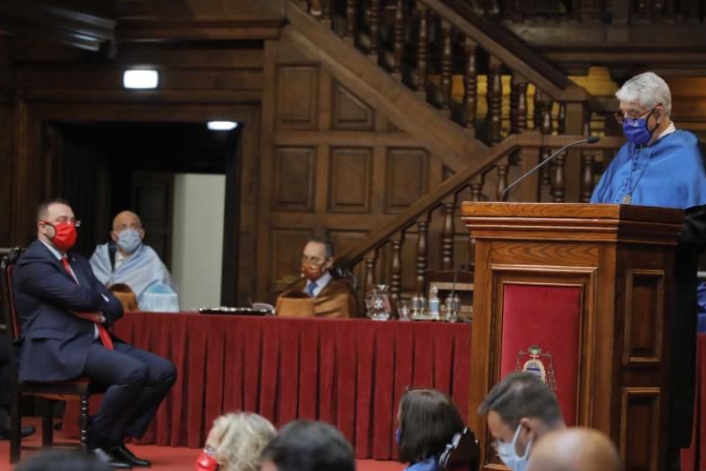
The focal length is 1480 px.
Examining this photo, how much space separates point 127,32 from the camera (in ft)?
36.0

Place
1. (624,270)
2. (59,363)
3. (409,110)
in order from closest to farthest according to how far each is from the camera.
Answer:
1. (624,270)
2. (59,363)
3. (409,110)

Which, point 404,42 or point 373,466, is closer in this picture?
point 373,466

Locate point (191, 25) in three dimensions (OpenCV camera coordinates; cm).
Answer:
(-118, -153, 1084)

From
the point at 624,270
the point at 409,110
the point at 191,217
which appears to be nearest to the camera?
the point at 624,270

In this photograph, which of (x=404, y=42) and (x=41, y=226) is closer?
(x=41, y=226)

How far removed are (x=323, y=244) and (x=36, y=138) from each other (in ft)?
11.9

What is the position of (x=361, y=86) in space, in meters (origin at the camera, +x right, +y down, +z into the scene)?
(0.06, -1.06, 10.57)

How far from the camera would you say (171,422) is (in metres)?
8.07

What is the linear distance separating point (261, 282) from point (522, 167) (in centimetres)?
227

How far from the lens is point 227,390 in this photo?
26.0 feet

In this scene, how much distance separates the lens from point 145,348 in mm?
8073

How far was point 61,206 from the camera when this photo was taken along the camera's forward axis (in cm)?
725

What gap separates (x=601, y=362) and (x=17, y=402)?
3.31m

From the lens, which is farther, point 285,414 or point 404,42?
point 404,42

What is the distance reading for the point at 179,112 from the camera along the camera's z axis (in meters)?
11.2

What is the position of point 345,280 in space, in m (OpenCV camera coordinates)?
(-0.05, 0.27, 8.93)

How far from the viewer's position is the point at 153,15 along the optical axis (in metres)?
10.9

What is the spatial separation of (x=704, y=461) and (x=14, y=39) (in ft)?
21.7

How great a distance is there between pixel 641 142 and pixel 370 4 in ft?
19.5

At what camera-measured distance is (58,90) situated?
37.6ft

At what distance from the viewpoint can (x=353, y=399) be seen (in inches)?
305

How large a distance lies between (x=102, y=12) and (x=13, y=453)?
4.51m
